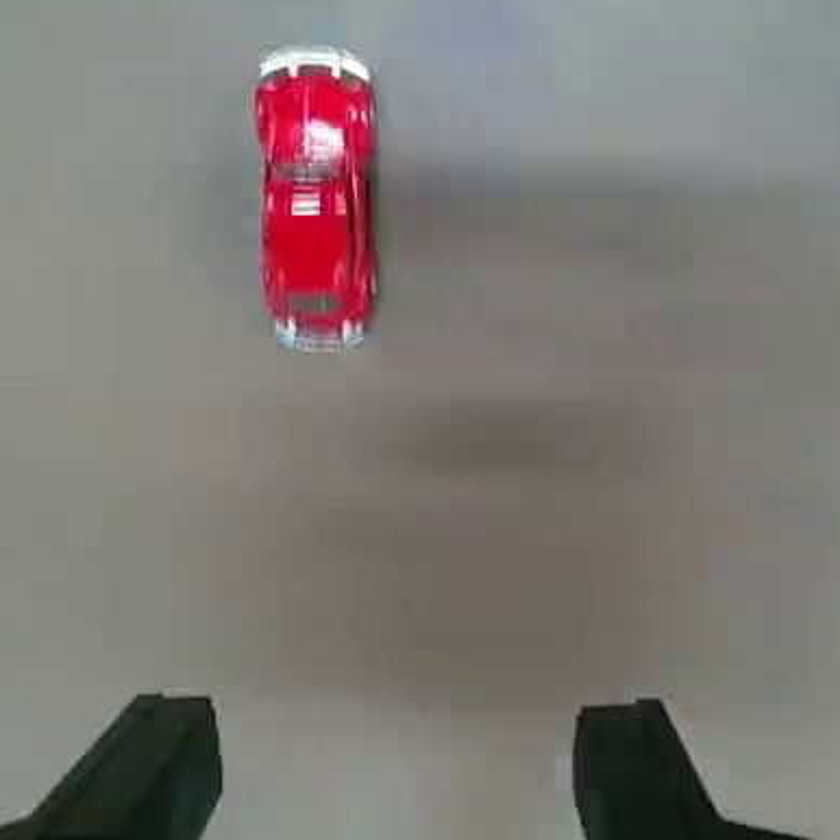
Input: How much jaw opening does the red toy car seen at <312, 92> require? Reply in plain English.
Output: The red toy car seen at <312, 92> is approximately 4.2 cm in width.
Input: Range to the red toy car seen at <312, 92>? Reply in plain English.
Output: From the viewpoint of this photo, the red toy car seen at <312, 92> is 31.5 cm away.
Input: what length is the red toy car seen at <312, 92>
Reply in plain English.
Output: The real-world length of the red toy car seen at <312, 92> comes to approximately 12.0 cm.
